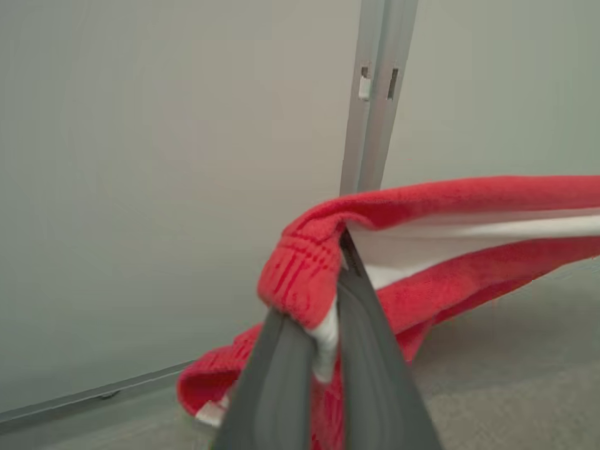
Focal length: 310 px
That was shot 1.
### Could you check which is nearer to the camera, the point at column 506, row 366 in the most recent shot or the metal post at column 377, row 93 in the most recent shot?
the point at column 506, row 366 in the most recent shot

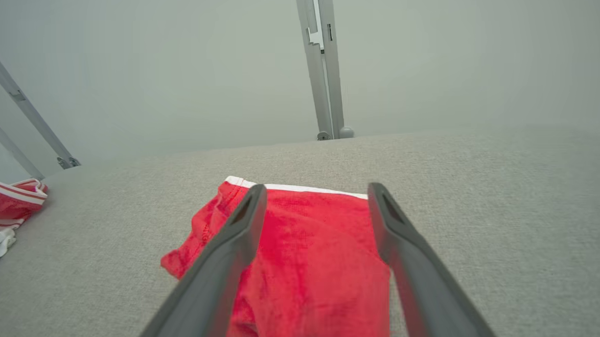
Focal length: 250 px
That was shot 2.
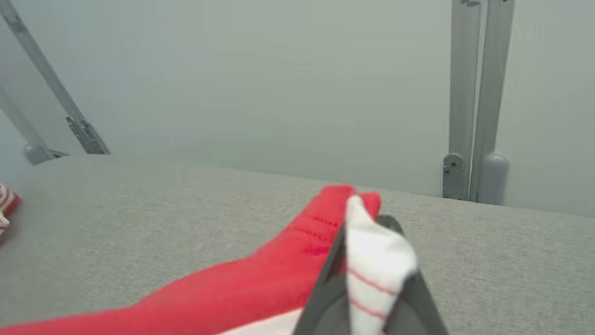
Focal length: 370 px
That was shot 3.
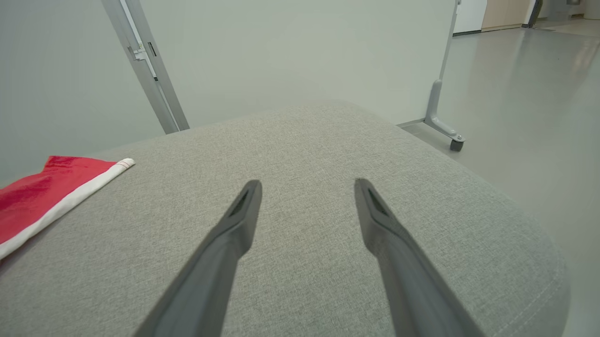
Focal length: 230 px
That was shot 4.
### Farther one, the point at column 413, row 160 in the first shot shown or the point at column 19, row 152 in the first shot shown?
the point at column 413, row 160 in the first shot shown

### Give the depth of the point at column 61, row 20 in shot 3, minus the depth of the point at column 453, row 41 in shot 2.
0.331 metres

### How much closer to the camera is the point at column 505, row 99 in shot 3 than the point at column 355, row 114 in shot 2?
0.188 metres

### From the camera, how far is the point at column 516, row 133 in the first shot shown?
around 0.453 metres

